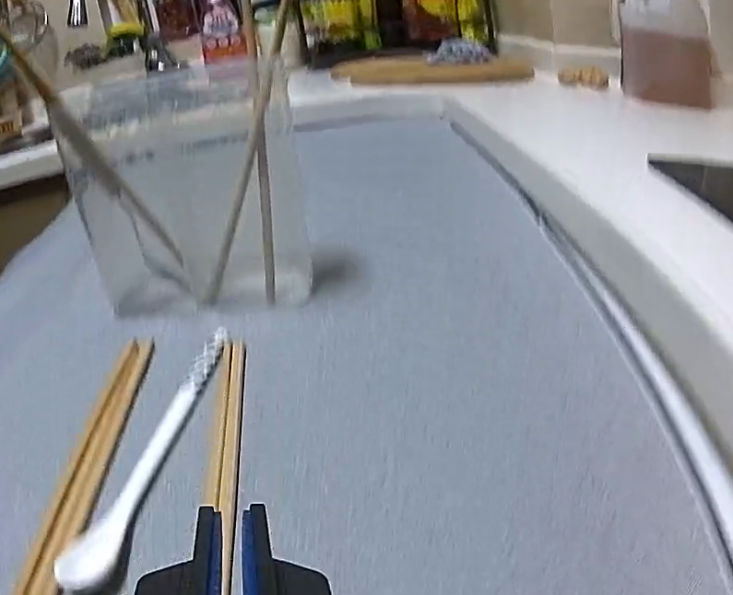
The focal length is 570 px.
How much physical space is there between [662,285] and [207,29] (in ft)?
3.849

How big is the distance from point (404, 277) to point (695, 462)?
0.220 m

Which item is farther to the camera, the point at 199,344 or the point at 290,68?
the point at 290,68

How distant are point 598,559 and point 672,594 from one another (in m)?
0.034

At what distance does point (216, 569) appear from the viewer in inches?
3.53

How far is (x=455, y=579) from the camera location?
7.11 inches

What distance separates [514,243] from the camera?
407 millimetres

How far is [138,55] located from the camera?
44.93 inches

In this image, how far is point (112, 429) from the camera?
0.253 metres

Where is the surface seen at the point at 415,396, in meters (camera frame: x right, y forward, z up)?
(0.024, 0.271, -0.047)

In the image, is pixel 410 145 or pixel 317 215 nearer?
pixel 317 215

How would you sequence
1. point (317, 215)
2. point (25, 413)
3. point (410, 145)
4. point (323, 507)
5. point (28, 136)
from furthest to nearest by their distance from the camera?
point (28, 136) → point (410, 145) → point (317, 215) → point (25, 413) → point (323, 507)

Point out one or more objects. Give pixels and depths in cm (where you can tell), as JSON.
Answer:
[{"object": "clear holder", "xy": [195, 200]}, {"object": "white spoon", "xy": [136, 483], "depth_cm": 21.9}, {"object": "oil jug", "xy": [662, 25]}]

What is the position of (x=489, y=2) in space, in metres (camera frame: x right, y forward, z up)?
(0.290, 1.068, 0.624)

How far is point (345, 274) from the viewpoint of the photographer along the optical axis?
38.7 centimetres

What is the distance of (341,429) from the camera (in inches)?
9.99

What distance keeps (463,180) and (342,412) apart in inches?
13.08

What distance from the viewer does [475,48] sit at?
915 millimetres
